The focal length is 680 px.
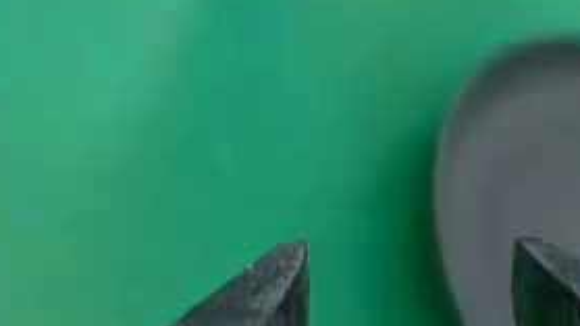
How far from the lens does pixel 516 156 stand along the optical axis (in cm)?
28.7

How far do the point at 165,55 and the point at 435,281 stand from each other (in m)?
0.132

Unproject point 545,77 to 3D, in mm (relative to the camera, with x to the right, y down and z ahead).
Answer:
(121, -40, 309)

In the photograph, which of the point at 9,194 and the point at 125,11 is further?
the point at 125,11

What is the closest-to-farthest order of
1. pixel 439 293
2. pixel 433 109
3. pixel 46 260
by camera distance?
pixel 46 260
pixel 439 293
pixel 433 109

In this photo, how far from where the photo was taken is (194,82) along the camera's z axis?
255 mm

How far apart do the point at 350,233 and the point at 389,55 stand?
0.298 feet

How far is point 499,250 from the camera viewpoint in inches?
10.24

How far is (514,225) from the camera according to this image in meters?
0.268

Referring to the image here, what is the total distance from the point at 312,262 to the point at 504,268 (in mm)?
78

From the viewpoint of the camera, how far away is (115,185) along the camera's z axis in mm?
226

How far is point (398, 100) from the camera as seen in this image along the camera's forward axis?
284mm

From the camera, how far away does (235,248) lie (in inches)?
9.04

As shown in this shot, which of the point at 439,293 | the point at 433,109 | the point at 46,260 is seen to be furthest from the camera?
the point at 433,109

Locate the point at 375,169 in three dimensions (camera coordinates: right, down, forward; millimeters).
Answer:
(34, 2, 263)

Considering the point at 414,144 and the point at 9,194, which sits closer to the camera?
the point at 9,194

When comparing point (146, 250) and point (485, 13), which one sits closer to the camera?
point (146, 250)

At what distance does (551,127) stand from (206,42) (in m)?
0.161

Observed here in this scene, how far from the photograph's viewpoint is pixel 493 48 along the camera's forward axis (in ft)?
1.052

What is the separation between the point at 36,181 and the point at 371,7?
0.164 metres

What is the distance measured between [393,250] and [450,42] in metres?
0.115

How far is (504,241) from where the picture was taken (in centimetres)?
26.3

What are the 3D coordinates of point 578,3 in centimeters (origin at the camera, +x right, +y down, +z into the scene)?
(16.1, -8.9, 36.1)
